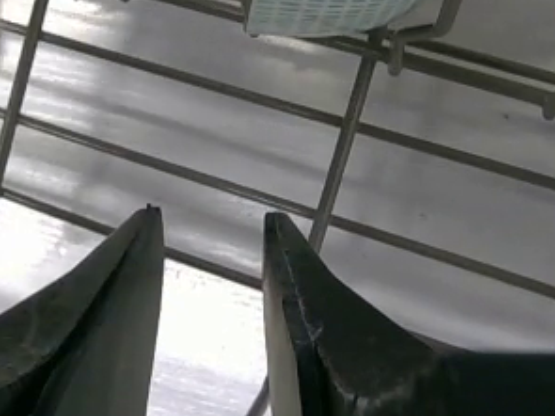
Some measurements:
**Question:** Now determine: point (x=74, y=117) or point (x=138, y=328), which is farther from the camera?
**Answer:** point (x=74, y=117)

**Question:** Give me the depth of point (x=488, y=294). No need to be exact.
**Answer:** about 249 millimeters

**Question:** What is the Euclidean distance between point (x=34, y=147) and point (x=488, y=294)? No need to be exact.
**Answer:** about 170 millimeters

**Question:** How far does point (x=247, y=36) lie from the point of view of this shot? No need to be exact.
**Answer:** about 257 millimeters

